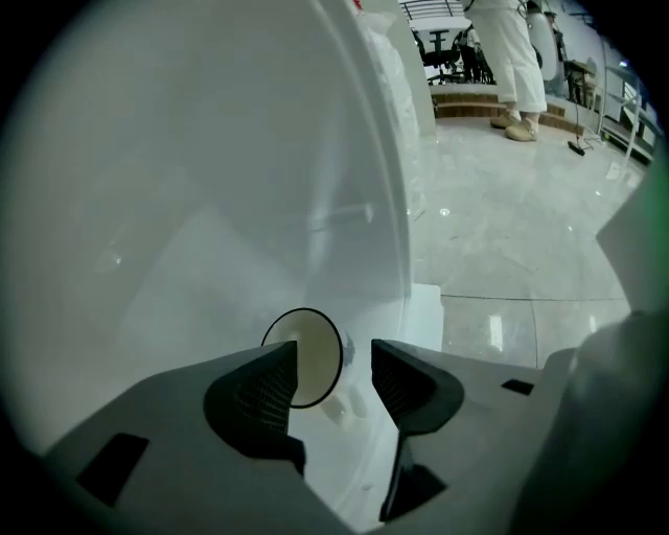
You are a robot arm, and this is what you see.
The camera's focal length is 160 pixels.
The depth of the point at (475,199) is 34.2 cm.
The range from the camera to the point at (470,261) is 26.2 cm.
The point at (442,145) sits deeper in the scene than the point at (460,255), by 32.4 cm.
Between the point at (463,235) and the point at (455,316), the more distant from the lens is the point at (463,235).
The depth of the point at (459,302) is 23.3 cm.
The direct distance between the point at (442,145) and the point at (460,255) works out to 74.6 cm.
